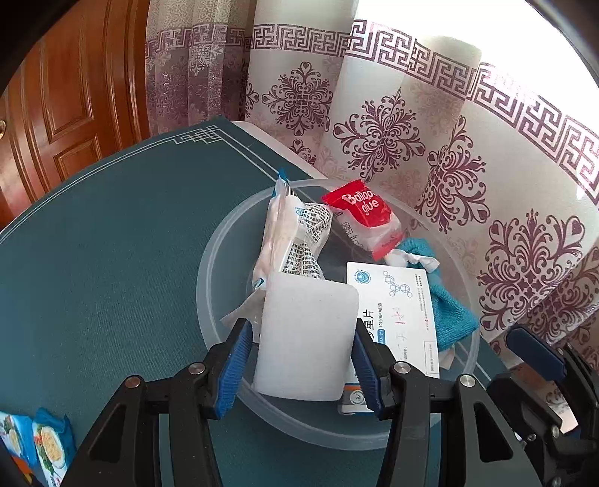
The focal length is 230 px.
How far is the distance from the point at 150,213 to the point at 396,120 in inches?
12.38

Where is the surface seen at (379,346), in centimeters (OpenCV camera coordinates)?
(3.4, 3.7, 9.3)

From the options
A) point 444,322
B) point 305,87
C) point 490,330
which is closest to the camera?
point 444,322

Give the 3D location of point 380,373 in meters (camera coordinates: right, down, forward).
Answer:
(0.029, 0.041, 0.076)

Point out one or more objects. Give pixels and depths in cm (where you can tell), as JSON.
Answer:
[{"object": "red-and-clear packet", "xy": [365, 217]}, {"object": "crumpled teal cloth", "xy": [449, 307], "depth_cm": 14.7}, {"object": "long clear wrapper", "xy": [288, 232]}, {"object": "white rectangular foam sponge", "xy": [305, 337], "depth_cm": 10.8}, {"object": "round translucent plastic bowl", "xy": [210, 262], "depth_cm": 14.3}, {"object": "white cardboard medicine box", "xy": [397, 300], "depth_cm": 14.2}]

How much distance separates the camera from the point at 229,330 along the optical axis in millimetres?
126

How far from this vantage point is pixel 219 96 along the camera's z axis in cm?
33.3

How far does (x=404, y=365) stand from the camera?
7.7cm

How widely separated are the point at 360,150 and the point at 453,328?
22.2cm

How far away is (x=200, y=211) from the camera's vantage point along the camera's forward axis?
0.707 feet

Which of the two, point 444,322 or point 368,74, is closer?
point 444,322

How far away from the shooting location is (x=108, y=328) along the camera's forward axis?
0.129 meters

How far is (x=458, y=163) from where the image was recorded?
6.82 inches

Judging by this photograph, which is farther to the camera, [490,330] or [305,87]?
[305,87]

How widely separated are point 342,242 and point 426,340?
105mm

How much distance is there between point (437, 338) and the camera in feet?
0.444

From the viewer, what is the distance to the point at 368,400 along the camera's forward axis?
0.251 ft

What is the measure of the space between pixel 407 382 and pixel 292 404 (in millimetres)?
68
